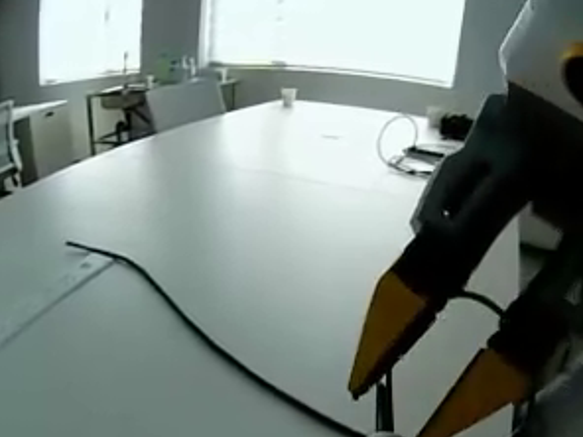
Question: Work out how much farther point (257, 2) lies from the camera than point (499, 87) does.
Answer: approx. 0.61 meters

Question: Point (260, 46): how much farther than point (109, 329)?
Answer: approx. 2.25 meters

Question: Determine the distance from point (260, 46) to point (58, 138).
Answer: approx. 2.02 meters

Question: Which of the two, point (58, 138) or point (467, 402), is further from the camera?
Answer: point (58, 138)

